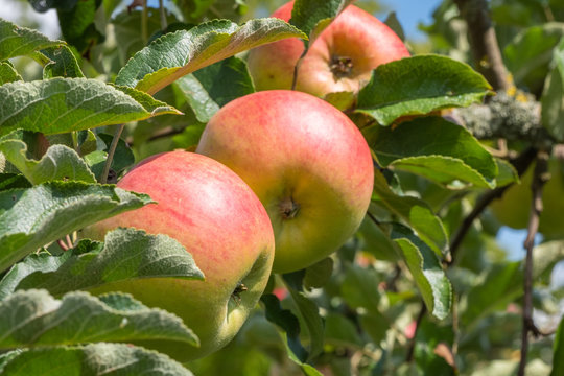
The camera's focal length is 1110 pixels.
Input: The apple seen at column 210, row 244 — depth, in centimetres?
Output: around 41cm
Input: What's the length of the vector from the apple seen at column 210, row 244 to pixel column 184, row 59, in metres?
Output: around 0.08m
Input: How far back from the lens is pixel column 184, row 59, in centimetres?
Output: around 44cm
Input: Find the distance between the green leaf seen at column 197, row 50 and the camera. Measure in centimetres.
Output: around 43cm
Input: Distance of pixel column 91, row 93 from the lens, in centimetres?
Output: around 40cm
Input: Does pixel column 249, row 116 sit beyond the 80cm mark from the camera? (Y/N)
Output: N
